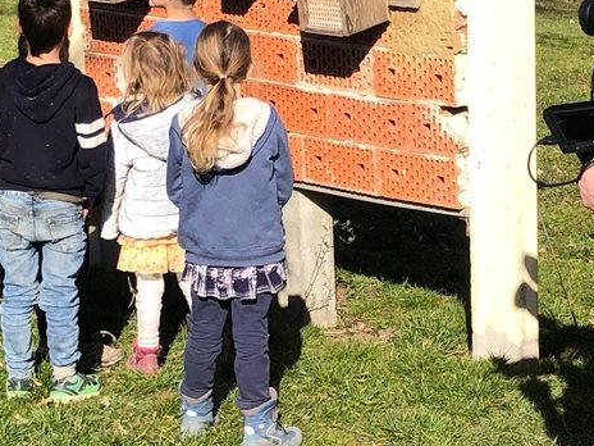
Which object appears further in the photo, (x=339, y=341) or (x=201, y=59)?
(x=339, y=341)

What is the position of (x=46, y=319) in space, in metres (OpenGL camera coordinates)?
(-0.98, -0.37, -5.75)

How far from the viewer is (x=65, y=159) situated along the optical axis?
5303 mm

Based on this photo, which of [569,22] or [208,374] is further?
[569,22]

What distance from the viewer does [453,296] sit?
266 inches

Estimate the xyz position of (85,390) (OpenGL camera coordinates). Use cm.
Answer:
(-81, -64, -566)

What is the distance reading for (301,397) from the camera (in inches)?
223

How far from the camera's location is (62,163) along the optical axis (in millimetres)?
5301

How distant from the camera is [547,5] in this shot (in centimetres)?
1747

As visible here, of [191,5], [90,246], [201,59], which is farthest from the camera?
[90,246]

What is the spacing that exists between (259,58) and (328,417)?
1490 millimetres

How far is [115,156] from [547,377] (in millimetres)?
1922

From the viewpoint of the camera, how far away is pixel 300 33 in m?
5.72

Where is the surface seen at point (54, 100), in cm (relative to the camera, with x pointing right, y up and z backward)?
(-88, 45, -528)

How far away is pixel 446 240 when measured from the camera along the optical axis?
7.71 meters

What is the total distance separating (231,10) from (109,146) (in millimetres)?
829

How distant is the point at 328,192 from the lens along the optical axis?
591cm

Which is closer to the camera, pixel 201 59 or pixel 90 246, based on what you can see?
pixel 201 59

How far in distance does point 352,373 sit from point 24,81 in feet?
5.78

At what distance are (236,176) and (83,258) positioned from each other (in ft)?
3.00

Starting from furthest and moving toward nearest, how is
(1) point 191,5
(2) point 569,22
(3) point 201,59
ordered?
(2) point 569,22 → (1) point 191,5 → (3) point 201,59

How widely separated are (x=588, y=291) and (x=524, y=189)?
1.57 meters

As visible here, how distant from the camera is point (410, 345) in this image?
20.2 ft
